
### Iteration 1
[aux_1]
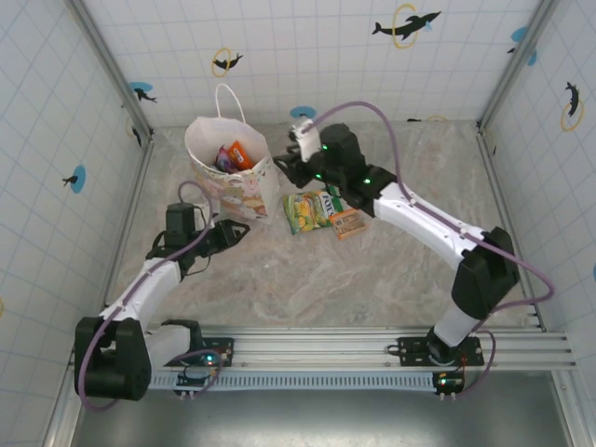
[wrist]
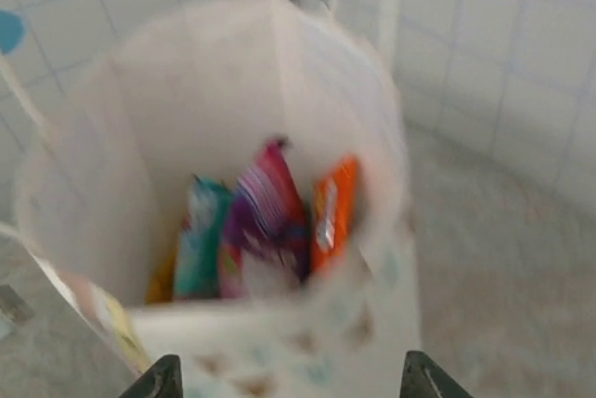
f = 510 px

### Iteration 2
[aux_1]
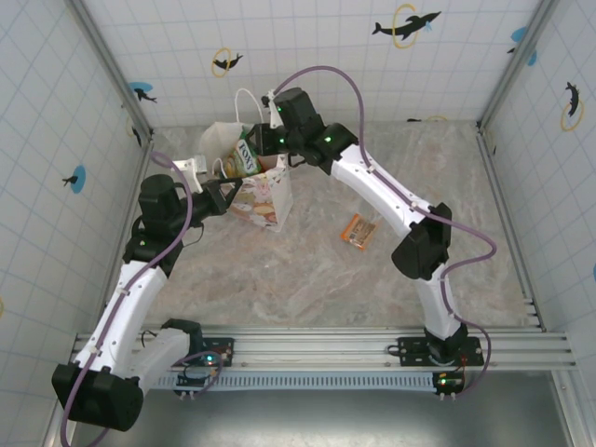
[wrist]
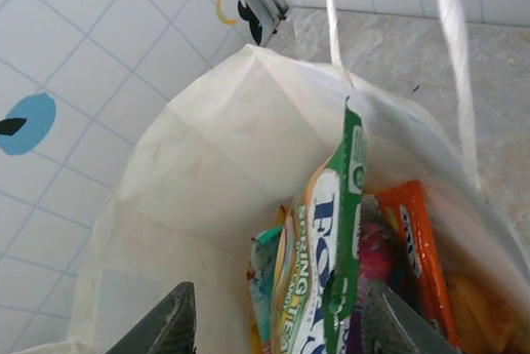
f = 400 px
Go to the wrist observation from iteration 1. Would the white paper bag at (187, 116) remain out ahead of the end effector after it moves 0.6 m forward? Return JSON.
{"result": false}
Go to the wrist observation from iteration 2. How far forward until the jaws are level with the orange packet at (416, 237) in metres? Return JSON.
{"result_m": 0.112}
